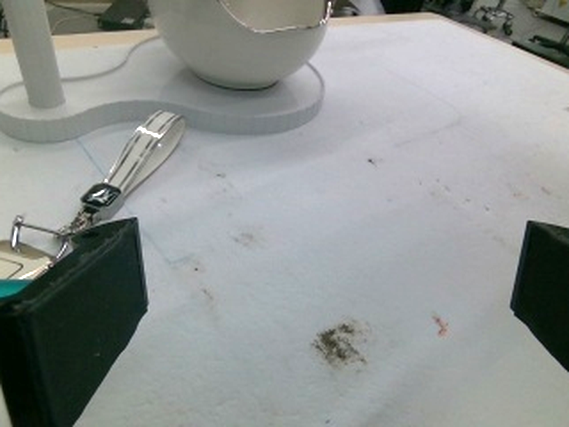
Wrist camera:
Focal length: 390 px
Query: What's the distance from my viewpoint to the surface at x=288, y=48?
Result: 27.3 cm.
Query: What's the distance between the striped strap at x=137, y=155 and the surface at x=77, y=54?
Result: 15.3 cm.
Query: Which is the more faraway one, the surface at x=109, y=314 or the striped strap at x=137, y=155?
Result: The striped strap at x=137, y=155.
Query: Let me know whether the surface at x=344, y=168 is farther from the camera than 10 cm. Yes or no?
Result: Yes.
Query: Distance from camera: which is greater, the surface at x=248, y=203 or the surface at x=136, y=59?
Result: The surface at x=136, y=59.
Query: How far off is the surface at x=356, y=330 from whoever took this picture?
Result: 17.9 cm.
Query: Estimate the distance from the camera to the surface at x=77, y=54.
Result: 31.0 cm.
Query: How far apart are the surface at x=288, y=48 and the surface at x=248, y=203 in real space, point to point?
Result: 12.1 cm.
